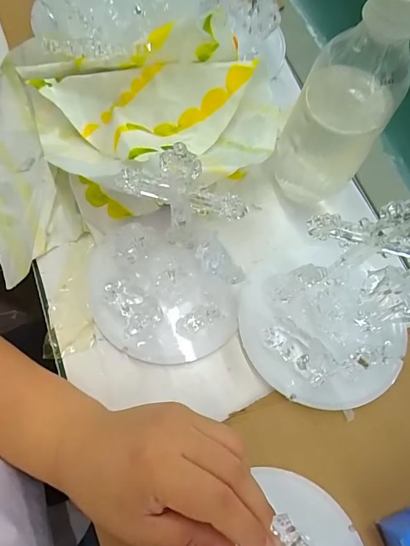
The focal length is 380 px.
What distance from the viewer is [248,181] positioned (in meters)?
0.354

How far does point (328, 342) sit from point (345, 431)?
6.6cm

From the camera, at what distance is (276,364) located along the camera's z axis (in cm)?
28.4

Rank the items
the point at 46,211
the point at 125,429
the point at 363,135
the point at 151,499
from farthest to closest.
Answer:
the point at 46,211, the point at 363,135, the point at 125,429, the point at 151,499

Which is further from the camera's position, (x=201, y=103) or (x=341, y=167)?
(x=201, y=103)

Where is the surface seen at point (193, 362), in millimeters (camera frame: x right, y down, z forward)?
(-9, 70, 294)

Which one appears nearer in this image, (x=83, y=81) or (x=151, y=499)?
(x=151, y=499)

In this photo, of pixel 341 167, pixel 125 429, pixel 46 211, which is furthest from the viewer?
pixel 46 211

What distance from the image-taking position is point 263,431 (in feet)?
0.900

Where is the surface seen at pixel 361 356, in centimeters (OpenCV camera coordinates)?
(11.5, 6.1, 28.2)

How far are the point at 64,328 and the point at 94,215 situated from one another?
9.6 centimetres

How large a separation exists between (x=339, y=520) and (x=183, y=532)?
0.111 m

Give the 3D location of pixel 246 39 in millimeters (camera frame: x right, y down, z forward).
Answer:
(43, -242, 400)

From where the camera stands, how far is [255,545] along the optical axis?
0.188 m

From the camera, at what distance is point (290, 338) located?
0.895ft

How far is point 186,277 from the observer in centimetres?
29.8

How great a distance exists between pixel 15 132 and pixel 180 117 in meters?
0.156

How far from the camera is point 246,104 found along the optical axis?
330 millimetres

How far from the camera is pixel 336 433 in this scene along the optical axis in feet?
0.906

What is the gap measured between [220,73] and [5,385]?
29.0cm

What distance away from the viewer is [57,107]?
0.317 meters

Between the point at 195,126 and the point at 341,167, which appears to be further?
the point at 195,126

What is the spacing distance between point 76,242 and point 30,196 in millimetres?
55
